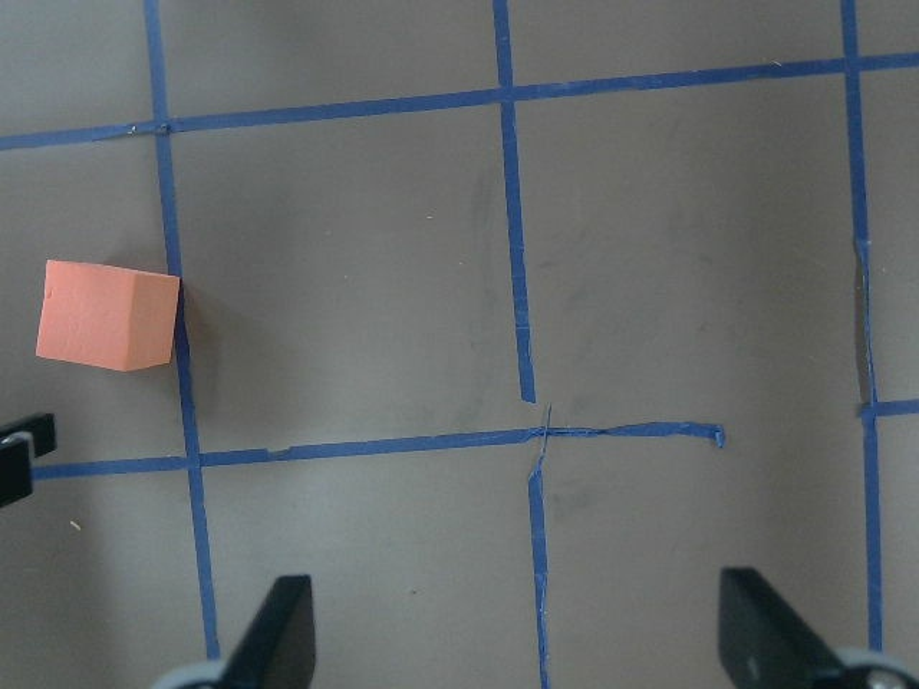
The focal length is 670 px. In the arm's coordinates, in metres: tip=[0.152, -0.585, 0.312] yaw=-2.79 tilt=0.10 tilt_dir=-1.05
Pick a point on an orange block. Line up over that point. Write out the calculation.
Orange block: at (108, 315)
Spot straight below the gripper: (491, 427)
Gap right in the image ≈ -0.236 m
Gap up in the image ≈ 0.082 m
Image right, in the arm's axes = (cos(yaw), sin(yaw)) = (cos(-2.79), sin(-2.79)) = (-0.939, -0.344)
Image up, in the arm's axes = (-sin(yaw), cos(yaw)) = (0.344, -0.939)
Move = gap right × image right + gap up × image up = -0.236 × (-0.939, -0.344) + 0.082 × (0.344, -0.939) = (0.250, 0.004) m
Goal = tip + move = (0.152, -0.585) + (0.250, 0.004) = (0.402, -0.581) m
Distance to move = √(0.250² + 0.004²) = 0.250 m
Lined up already (within 0.02 m)? 0.250 ≥ 0.02, so no
